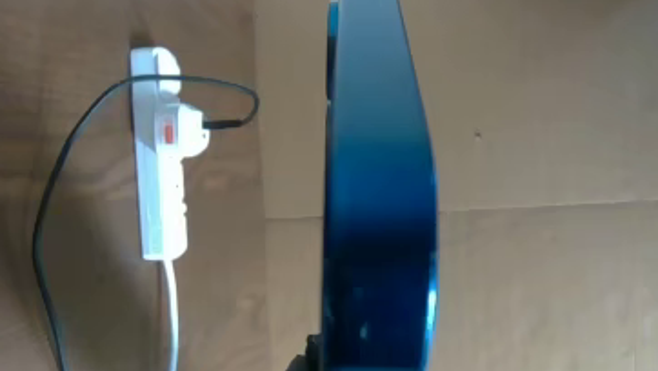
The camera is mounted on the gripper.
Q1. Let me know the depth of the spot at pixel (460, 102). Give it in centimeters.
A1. 91.9cm

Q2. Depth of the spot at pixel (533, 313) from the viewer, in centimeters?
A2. 90.8cm

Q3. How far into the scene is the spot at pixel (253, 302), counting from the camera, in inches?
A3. 36.2in

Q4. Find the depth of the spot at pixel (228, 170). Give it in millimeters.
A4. 833mm

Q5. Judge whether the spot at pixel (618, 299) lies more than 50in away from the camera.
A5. no

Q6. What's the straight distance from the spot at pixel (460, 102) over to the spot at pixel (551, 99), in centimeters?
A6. 13.8cm

